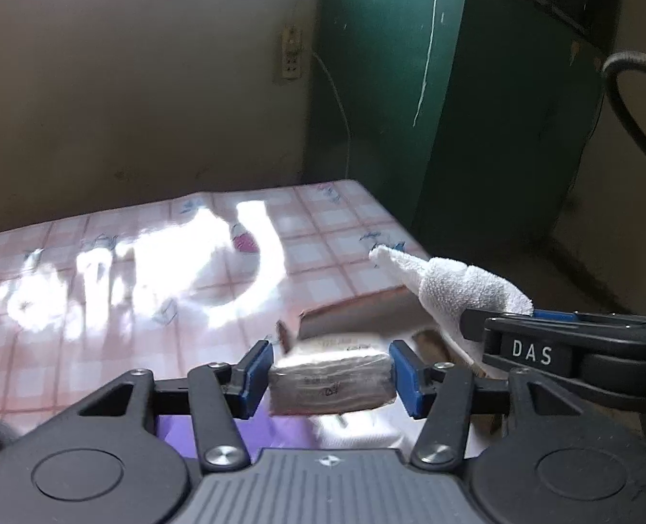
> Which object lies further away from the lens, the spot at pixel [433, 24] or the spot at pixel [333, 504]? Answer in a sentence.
Of the two, the spot at pixel [433, 24] and the spot at pixel [333, 504], the farther is the spot at pixel [433, 24].
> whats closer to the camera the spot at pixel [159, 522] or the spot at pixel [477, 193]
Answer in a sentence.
Of the spot at pixel [477, 193] and the spot at pixel [159, 522], the one nearer the lens is the spot at pixel [159, 522].
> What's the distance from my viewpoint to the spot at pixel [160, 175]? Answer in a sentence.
In camera coordinates, the spot at pixel [160, 175] has a depth of 1029 millimeters.
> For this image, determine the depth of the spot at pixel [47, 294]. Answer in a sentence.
The range from the camera to the spot at pixel [47, 294] is 333 millimeters.
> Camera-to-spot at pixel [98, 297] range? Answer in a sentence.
Relative to the camera, the spot at pixel [98, 297] sits at a depth of 346 millimeters.
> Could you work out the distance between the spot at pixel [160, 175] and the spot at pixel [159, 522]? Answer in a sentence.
The 3D distance between the spot at pixel [160, 175] and the spot at pixel [159, 522] comes to 1147 millimeters.
